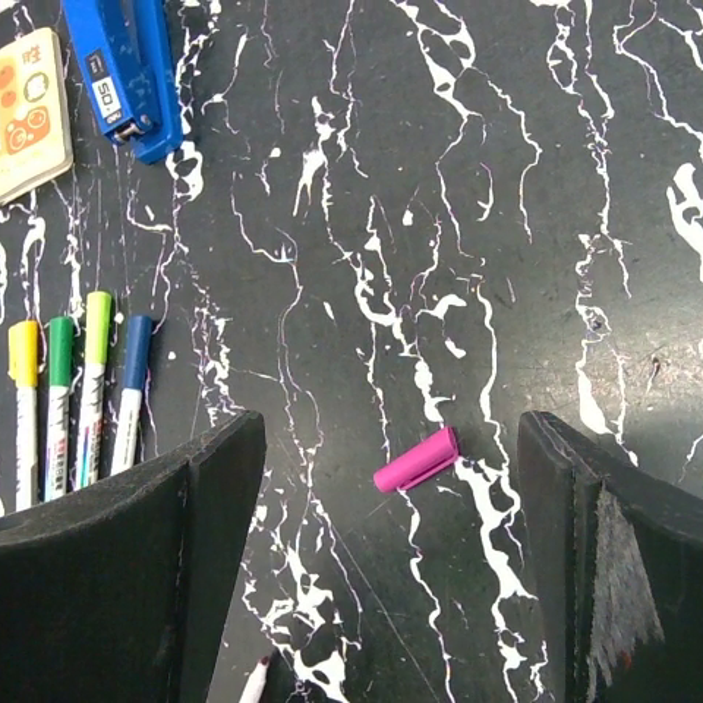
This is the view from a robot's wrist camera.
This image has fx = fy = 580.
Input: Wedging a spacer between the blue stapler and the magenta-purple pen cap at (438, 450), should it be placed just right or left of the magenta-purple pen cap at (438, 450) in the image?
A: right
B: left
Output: B
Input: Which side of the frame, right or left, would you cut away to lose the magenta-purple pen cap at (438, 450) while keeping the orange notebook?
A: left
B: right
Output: B
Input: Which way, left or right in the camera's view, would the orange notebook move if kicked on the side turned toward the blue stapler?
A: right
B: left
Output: B
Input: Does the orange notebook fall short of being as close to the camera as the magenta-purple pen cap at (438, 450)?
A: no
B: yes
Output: B
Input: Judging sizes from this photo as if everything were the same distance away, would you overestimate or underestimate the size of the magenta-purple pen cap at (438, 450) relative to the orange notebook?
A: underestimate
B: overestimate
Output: B
